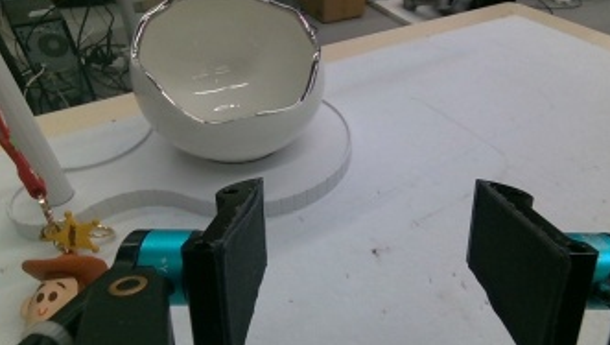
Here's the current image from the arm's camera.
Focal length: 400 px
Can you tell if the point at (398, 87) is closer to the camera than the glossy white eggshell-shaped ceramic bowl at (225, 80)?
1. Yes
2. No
2
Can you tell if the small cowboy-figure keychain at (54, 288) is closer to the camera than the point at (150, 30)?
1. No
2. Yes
2
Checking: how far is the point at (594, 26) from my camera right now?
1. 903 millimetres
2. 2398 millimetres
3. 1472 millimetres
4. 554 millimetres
2
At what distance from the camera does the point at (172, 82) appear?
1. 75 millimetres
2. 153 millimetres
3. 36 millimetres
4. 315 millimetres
4
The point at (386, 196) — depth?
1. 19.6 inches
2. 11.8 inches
2
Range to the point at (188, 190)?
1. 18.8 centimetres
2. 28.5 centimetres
2
